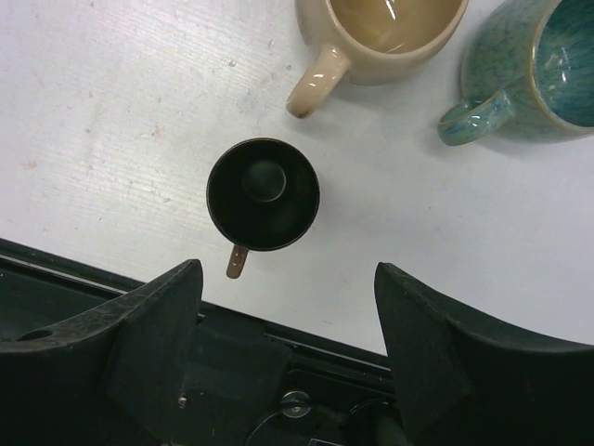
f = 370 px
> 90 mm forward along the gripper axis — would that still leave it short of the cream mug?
yes
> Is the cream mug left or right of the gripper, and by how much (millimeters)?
53 mm right
